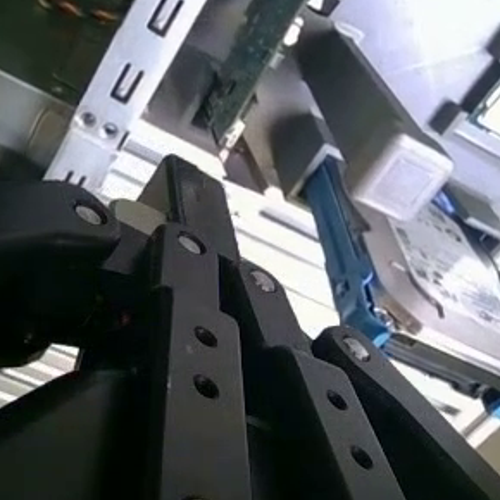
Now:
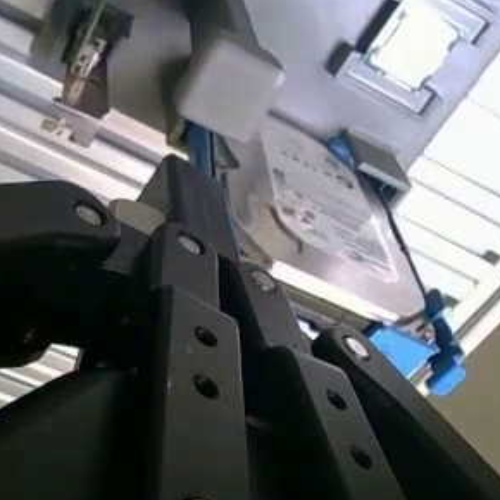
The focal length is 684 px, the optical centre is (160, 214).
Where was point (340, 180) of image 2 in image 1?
[449, 234]
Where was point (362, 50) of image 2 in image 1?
[469, 110]
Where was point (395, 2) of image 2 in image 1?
out of view
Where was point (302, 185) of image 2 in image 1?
[423, 243]
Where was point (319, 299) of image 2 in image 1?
[465, 362]
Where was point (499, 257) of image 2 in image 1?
out of view
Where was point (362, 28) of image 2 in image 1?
[468, 89]
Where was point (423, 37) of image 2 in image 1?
out of view
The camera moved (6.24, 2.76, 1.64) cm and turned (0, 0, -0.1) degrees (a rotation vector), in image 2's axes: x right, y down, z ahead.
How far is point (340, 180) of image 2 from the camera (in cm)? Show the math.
Same point in image 1: (449, 234)
Lens distortion: small
Corrected for the turn = (449, 234) rotated by (0, 0, 0.1) degrees = (449, 235)
Disparity in x = 449 - 340 = 109 px
Pixels from centre = 449 - 160 = 289 px
Depth = (focal length * move right - pixels from centre * move ahead) / disparity = (684 * 6.24 - 289 * 1.64) / 109 = (4268.16 - 473.96) / 109 = 3794.2 / 109 = 34.8 cm
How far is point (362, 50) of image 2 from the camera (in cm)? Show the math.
Same point in image 1: (469, 110)
Lens distortion: small
Corrected for the turn = (469, 110) rotated by (0, 0, 0.1) degrees = (469, 111)
Disparity in x = 469 - 362 = 107 px
Pixels from centre = 469 - 160 = 309 px
Depth = (focal length * move right - pixels from centre * move ahead) / disparity = (684 * 6.24 - 309 * 1.64) / 107 = (4268.16 - 506.76) / 107 = 3761.4 / 107 = 35.2 cm
